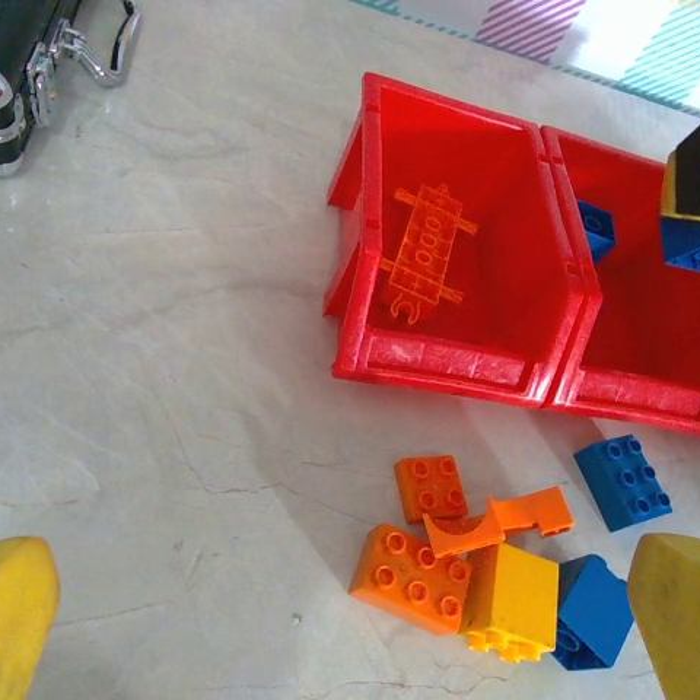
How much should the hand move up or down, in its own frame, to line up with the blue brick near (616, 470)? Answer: 12.8 cm down
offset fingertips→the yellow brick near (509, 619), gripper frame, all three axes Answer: 7.4 cm to the right, 13.9 cm down and 10.2 cm forward
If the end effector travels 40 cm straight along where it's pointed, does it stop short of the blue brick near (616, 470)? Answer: no
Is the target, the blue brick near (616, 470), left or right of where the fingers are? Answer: right
